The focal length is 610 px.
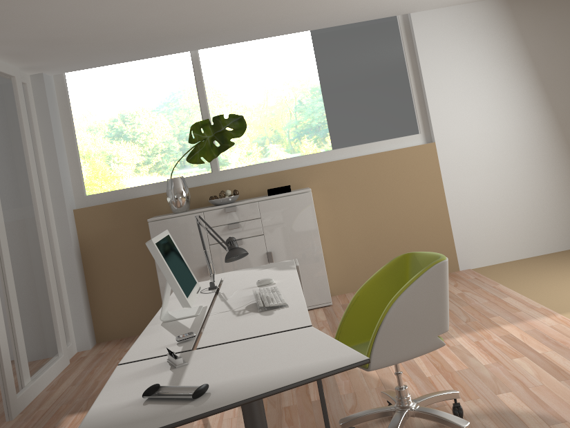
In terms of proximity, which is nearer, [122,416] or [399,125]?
[122,416]

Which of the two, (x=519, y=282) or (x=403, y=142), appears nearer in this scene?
(x=519, y=282)

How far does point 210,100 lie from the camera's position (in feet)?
19.8

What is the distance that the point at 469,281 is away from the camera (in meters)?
5.65

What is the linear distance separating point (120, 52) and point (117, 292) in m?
2.30

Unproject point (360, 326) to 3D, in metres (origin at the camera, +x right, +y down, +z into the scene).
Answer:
(0.37, 0.54, 3.04)

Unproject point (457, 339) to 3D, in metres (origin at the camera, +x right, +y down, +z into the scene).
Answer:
(1.16, 0.83, 4.17)

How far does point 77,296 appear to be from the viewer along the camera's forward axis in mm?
5848

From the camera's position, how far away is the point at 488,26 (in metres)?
5.94

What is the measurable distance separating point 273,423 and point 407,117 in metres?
3.63

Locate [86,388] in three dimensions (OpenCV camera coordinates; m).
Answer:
(-1.47, 1.28, 4.73)

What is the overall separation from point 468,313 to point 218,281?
6.40 ft

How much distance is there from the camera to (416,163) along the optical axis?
19.8 feet

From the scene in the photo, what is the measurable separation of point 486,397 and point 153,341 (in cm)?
172

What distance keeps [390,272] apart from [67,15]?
2.76 m

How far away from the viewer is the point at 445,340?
13.8 feet

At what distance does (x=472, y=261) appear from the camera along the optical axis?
6124mm

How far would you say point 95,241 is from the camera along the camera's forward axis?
6.00 m

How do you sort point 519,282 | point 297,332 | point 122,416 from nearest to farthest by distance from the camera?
1. point 122,416
2. point 297,332
3. point 519,282

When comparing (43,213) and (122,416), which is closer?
(122,416)

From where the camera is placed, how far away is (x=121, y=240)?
6008 mm

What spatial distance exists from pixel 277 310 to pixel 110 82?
390 cm

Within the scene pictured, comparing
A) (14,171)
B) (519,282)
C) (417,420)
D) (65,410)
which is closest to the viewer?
(417,420)
